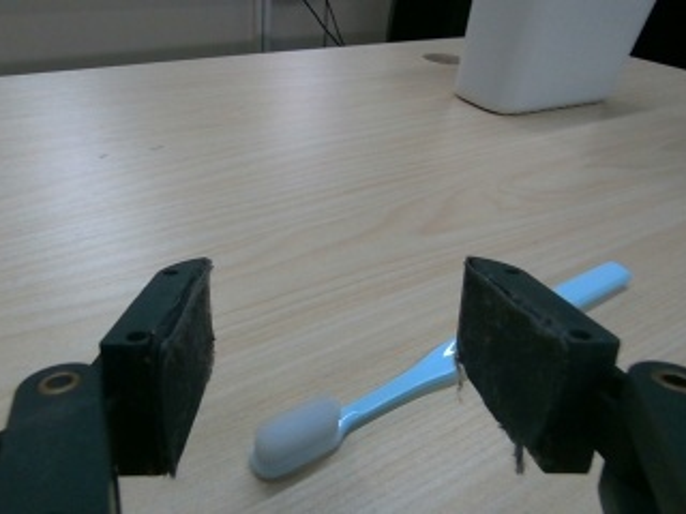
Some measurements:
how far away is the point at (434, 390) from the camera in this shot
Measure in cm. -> 16.3 centimetres, roughly.
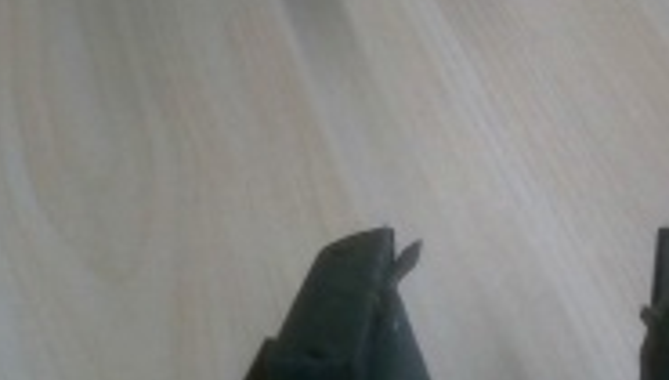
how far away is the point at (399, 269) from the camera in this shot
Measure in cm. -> 15.3 centimetres, roughly.
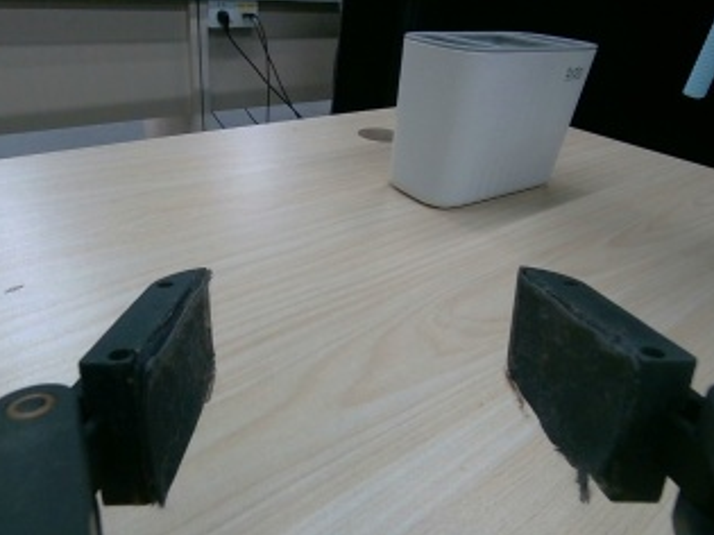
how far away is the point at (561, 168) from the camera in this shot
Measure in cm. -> 47.6 centimetres, roughly.
